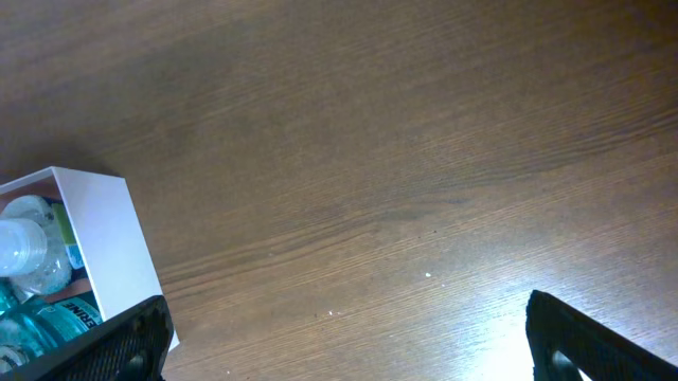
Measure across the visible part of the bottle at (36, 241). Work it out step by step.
Real size ≈ 7.7 cm
Edges: (36, 196), (36, 293)
Size in pixels = 293 − 196 = 97 px
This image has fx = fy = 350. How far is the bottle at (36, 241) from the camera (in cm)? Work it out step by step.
Distance = focal length × real size ÷ size in pixels = 350 × 7.7 ÷ 97 = 27.8 cm
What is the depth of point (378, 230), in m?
0.360
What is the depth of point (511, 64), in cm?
36.9
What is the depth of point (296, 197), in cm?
36.7
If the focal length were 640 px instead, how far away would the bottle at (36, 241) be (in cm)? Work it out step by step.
Distance = focal length × real size ÷ size in pixels = 640 × 7.7 ÷ 97 = 50.8 cm
